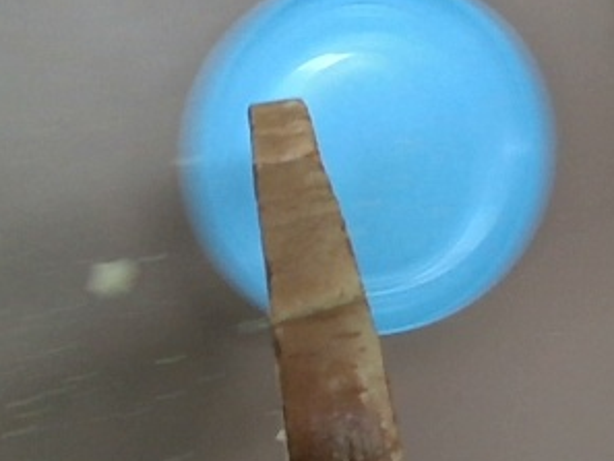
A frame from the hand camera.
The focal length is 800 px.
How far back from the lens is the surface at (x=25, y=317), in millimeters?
The camera is 450 millimeters from the surface at (x=25, y=317).

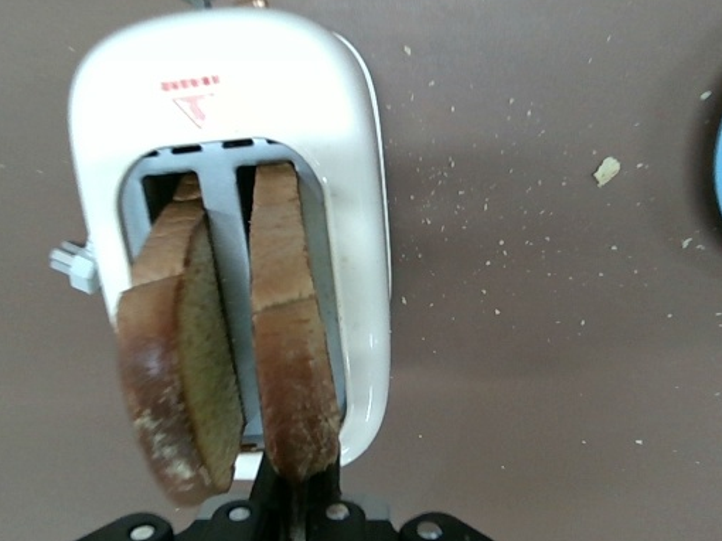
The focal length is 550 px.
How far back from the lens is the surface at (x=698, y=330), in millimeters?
The camera is 421 millimeters from the surface at (x=698, y=330).

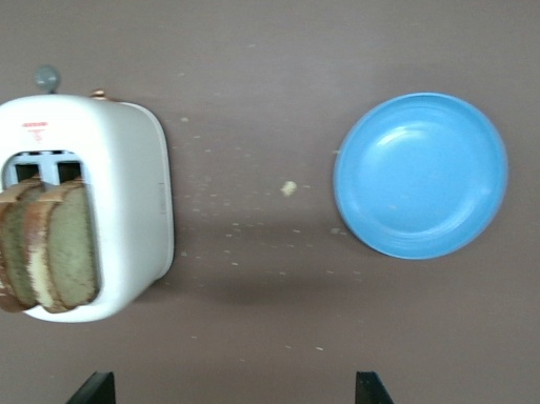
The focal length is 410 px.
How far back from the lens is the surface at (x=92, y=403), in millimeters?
The camera is 126 millimeters from the surface at (x=92, y=403).

